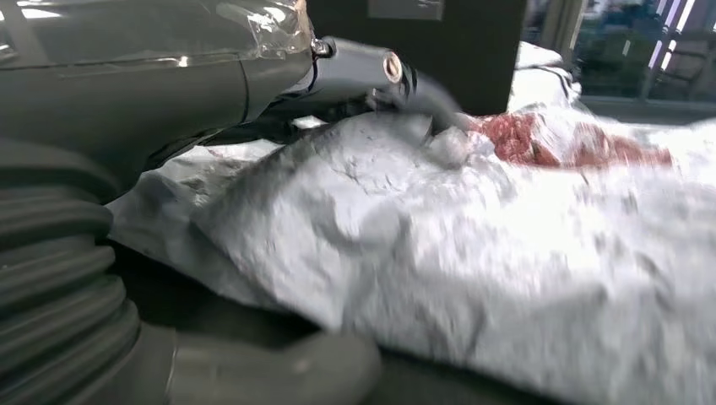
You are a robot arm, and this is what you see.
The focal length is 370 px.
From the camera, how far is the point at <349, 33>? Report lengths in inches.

approximately 9.1 in

